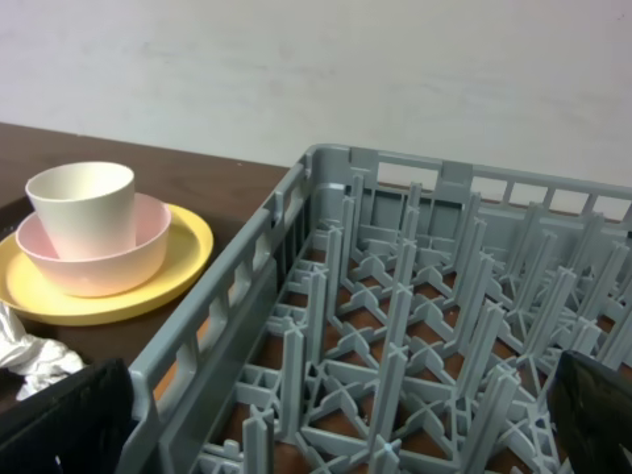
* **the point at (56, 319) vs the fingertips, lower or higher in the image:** higher
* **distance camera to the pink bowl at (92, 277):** 32.8 cm
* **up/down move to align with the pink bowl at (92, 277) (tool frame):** 9.4 cm down
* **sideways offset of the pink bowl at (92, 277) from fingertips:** 18.7 cm to the left
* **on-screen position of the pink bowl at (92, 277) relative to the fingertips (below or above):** above
